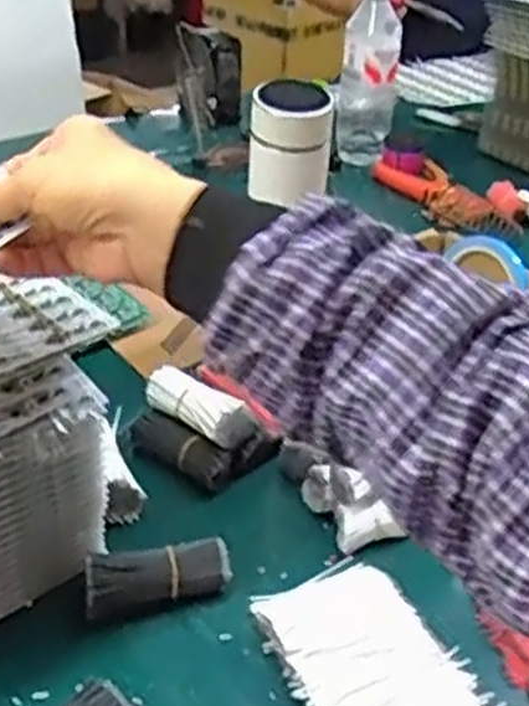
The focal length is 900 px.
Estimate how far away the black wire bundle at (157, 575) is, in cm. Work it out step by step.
Opposite edges: (86, 592), (231, 570)
Real span ≈ 9.3 cm
Span in the image = √((231 - 86)² + (592 - 570)²) = 147 px
Depth = focal length × real span / span in the image = 900 × 9.3 / 147 = 56.9 cm
